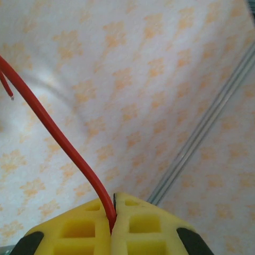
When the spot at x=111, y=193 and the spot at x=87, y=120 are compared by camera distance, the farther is the spot at x=111, y=193.
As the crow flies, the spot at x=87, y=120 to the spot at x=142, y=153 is 9.6 inches.
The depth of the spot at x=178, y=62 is 21.1 inches.
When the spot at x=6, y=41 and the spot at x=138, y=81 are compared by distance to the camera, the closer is the spot at x=6, y=41.
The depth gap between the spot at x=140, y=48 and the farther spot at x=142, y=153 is 7.6 inches.
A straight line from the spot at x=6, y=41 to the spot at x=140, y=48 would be 10.1 inches long.
